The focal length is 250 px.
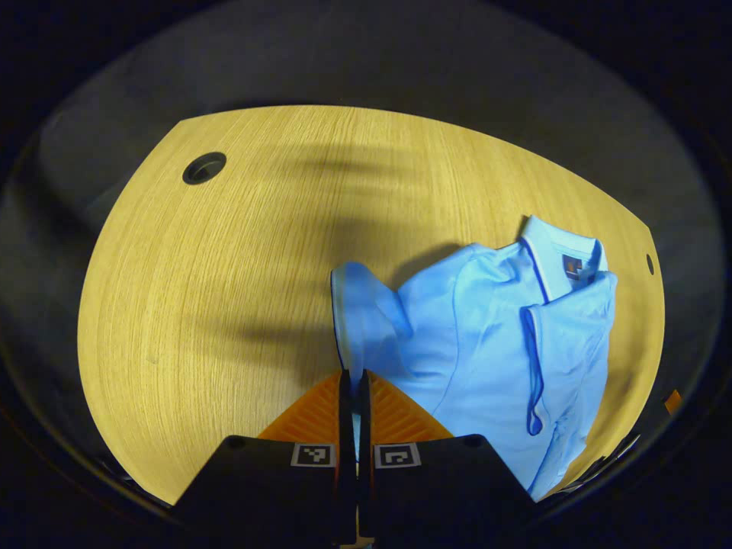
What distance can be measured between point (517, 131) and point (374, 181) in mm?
249

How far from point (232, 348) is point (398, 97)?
1.162 feet

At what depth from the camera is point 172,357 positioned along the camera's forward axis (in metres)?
0.161

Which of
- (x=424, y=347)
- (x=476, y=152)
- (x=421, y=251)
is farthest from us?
(x=476, y=152)

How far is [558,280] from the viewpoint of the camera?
0.671 feet

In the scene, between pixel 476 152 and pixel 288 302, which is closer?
pixel 288 302

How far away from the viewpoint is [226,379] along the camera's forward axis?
161 mm

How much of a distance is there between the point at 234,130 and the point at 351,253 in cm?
26.9

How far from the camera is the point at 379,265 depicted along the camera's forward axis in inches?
7.95

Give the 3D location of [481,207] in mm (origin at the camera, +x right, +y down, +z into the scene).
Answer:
(124, -82, 232)

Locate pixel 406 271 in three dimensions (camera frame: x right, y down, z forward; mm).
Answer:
(34, -3, 203)

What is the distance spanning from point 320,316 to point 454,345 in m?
0.109

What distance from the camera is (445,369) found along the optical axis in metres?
0.168

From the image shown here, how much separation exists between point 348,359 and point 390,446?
0.082m

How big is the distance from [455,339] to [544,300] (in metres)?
0.116

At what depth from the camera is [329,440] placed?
7.2 centimetres

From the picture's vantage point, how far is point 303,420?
0.085 meters

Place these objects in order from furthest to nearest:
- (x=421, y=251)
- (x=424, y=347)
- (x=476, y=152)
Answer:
(x=476, y=152)
(x=421, y=251)
(x=424, y=347)

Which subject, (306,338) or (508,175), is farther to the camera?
(508,175)

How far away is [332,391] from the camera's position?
0.377ft

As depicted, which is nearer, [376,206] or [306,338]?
[306,338]

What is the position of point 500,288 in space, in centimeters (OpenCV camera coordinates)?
(12.2, 1.4, 19.7)

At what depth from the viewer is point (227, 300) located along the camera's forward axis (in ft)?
0.601
